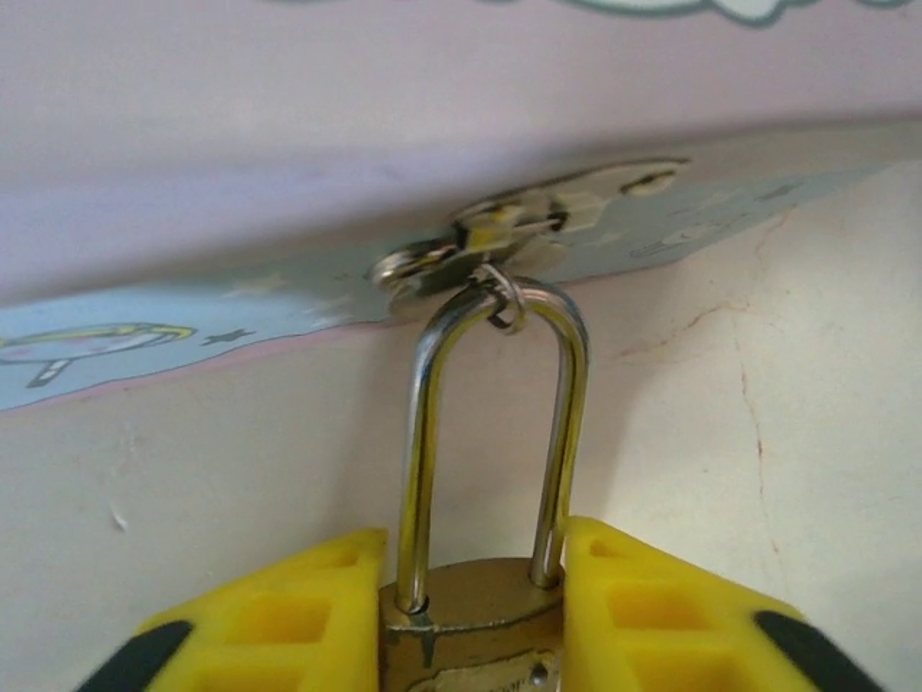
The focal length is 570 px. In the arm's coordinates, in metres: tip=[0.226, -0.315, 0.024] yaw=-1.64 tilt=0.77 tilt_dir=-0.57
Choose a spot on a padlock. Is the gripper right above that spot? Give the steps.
Padlock: pixel (463, 623)
Going straight down, the gripper lands at: (471, 556)
Error right in the image ~ -0.008 m
Error up in the image ~ -0.006 m
Image right, in the arm's axes = (cos(yaw), sin(yaw)) = (cos(-1.64), sin(-1.64)) = (-0.069, -0.998)
Image up, in the arm's axes = (-sin(yaw), cos(yaw)) = (0.998, -0.069)
Move = error right * image right + error up * image up = -0.008 * (-0.069, -0.998) + (-0.006) * (0.998, -0.069) = (-0.005, 0.008) m
Target = tip + move = (0.226, -0.315) + (-0.005, 0.008) = (0.221, -0.307) m
Distance to move = sqrt((-0.005)**2 + 0.008**2) = 0.009 m
Lined up (within 0.02 m)? 0.009 < 0.02, so yes
